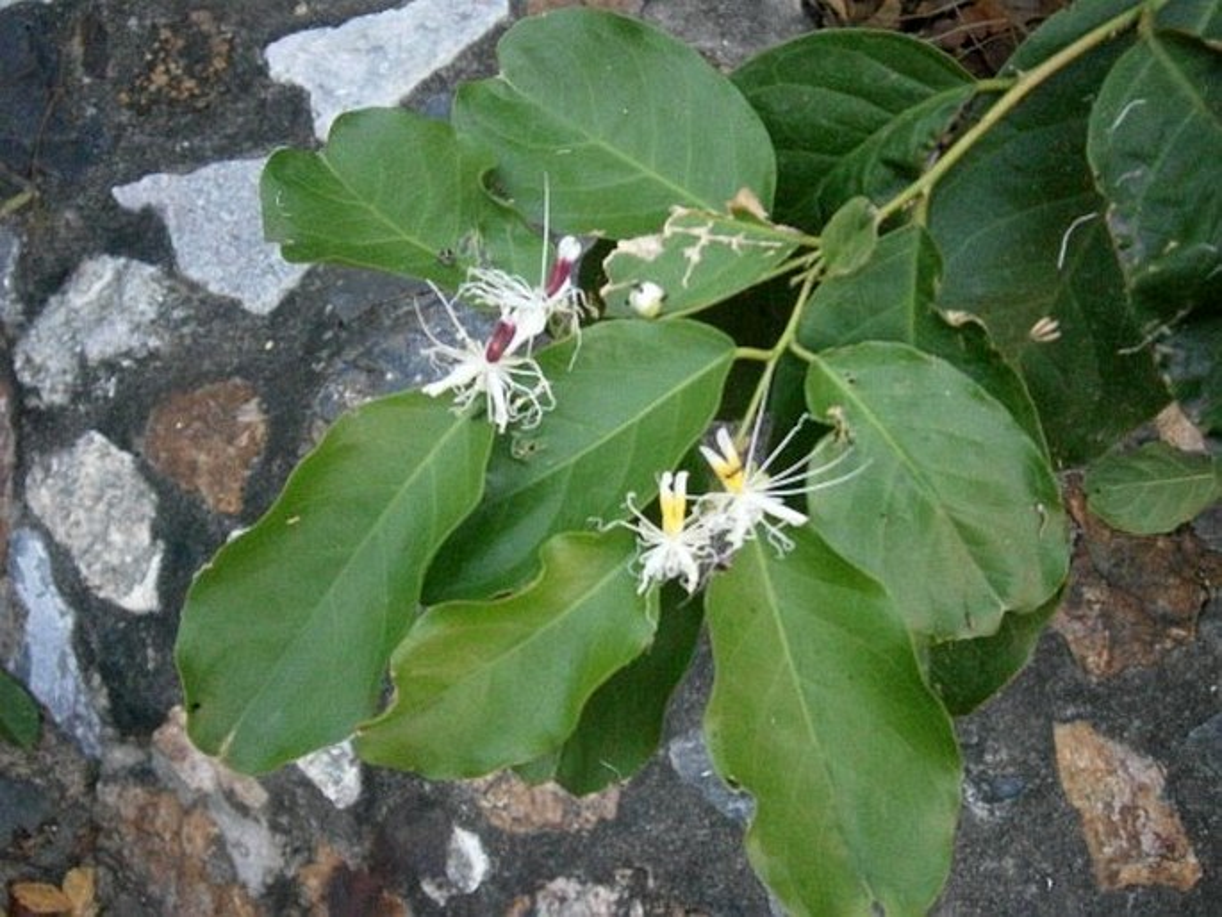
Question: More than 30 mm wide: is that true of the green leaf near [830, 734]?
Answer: Yes

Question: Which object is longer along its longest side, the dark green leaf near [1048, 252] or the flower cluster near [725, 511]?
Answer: dark green leaf

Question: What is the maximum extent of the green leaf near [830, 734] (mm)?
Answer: 88

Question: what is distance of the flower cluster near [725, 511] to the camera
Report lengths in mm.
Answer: 605

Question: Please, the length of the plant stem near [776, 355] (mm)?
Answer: 45

